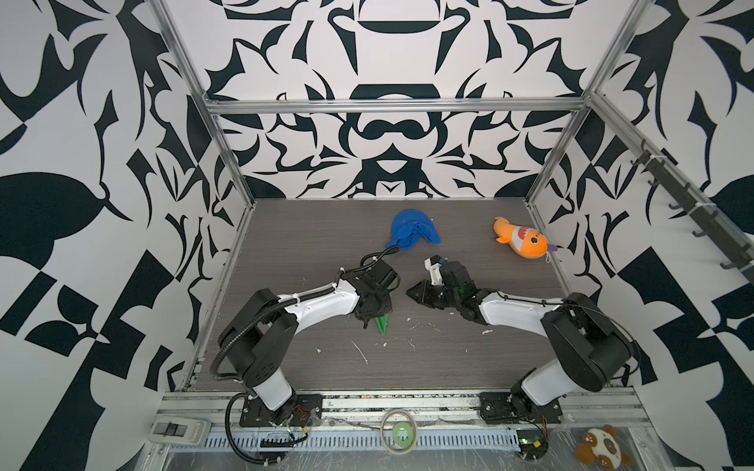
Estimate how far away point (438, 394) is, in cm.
78.8
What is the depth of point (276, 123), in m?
1.019
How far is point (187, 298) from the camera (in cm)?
89.9
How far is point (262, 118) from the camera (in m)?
1.007
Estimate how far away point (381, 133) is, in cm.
106.6
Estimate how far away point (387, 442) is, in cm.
71.4
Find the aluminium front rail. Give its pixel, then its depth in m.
(180, 411), 0.764 m
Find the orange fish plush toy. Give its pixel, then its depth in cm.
(529, 242), 99.8 cm
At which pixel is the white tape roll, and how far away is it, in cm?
(381, 437), 70.3 cm
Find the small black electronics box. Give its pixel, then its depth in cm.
(533, 444), 71.8 cm
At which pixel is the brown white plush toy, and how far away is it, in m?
(601, 447), 0.679 m
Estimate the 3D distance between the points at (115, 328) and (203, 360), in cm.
25.0
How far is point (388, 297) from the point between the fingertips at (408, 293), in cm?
11.7
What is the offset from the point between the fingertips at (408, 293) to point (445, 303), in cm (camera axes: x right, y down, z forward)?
8.4, 0.2, -12.6
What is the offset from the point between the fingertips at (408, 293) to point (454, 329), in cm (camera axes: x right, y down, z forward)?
13.7, 10.5, -1.9
